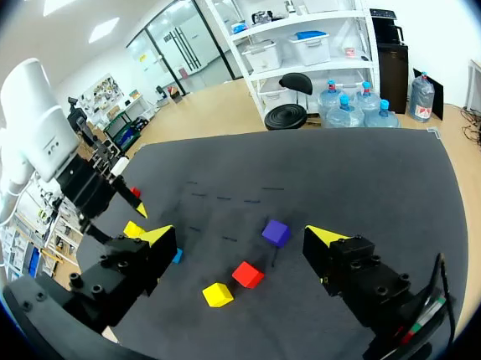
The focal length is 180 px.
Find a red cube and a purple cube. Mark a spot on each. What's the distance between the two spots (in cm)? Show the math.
Red cube: at (246, 275), depth: about 21.7 cm
Purple cube: at (276, 233), depth: about 24.6 cm
Offset in the image plane: about 7.1 cm
Depth offset = 24.6 - 21.7 = 2.9 cm
Straight-line distance = sqrt(offset in the image plane^2 + depth offset^2) = sqrt(7.1^2 + 2.9^2) = 7.7 cm
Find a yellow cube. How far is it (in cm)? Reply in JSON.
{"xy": [217, 294], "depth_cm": 20.7}
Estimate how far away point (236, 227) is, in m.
0.31
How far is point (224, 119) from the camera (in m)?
2.35
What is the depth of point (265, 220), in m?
0.30
